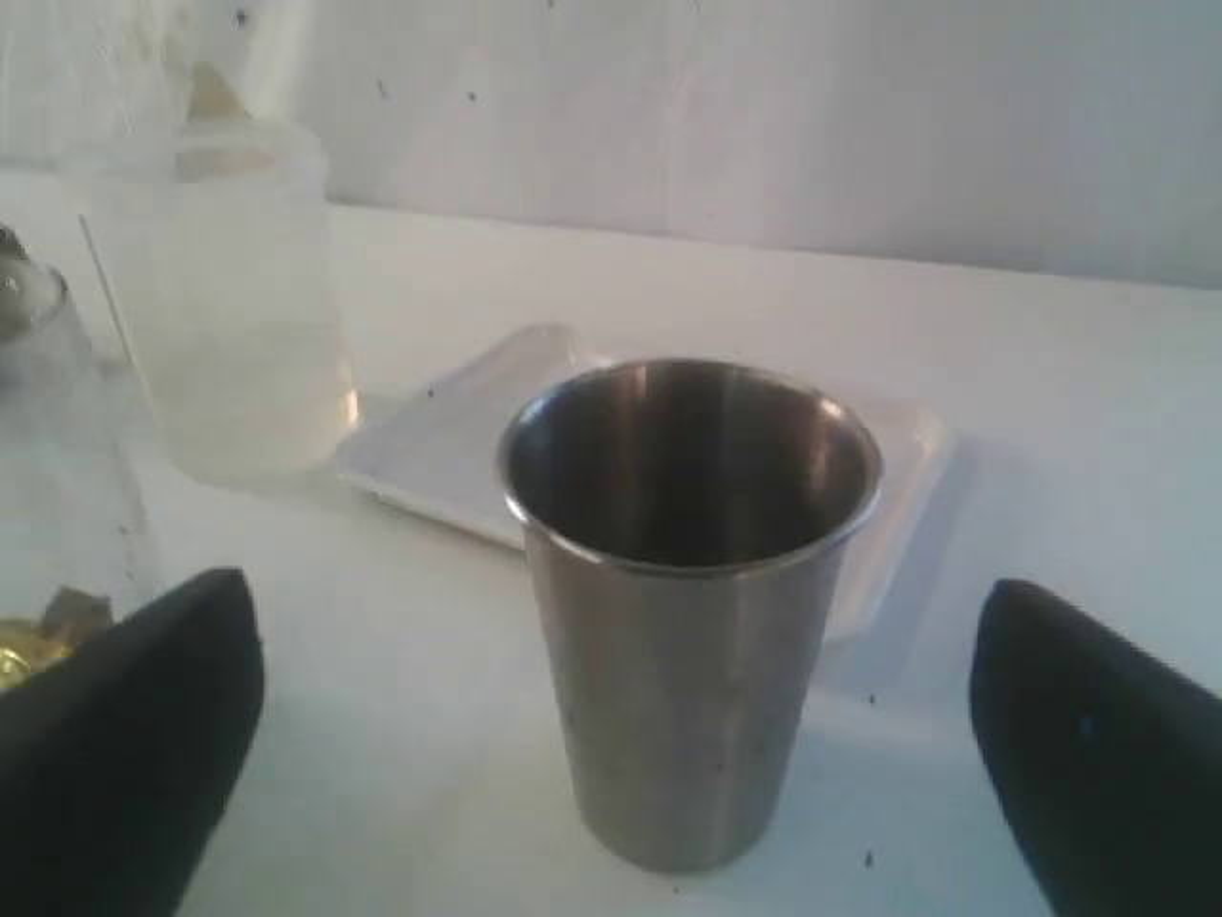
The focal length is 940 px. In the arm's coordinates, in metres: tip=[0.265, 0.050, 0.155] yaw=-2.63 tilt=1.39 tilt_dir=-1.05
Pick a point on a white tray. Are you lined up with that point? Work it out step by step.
White tray: pixel (422, 459)
Where the gripper would land, going straight down: below the image
Error right in the image: about -0.094 m
Error up in the image: about 0.289 m
Image right, in the arm's axes = (cos(yaw), sin(yaw)) = (cos(-2.63), sin(-2.63)) = (-0.872, -0.490)
Image up, in the arm's axes = (-sin(yaw), cos(yaw)) = (0.490, -0.872)
Move = error right * image right + error up * image up = -0.094 * (-0.872, -0.490) + 0.289 * (0.490, -0.872) = (0.224, -0.206) m
New position = tip + move = (0.265, 0.050) + (0.224, -0.206) = (0.489, -0.156) m
Distance to move = sqrt(0.224^2 + (-0.206)^2) = 0.304 m
Lined up (within 0.02 m)? 0.304 >= 0.02, so no
